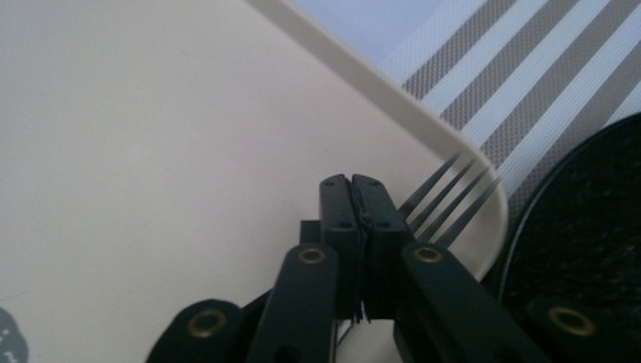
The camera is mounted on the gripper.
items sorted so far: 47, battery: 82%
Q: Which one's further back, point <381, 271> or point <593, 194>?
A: Point <593, 194>.
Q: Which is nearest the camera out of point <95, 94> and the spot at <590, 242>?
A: The spot at <590, 242>, I think.
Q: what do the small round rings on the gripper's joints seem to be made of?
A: brass-coloured metal
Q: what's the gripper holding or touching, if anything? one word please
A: fork
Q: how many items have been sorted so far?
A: 47 items
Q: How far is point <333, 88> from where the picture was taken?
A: 152 millimeters.
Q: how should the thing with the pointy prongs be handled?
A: keep the prongs pointed away
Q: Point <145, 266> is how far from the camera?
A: Estimated at 133 millimeters.
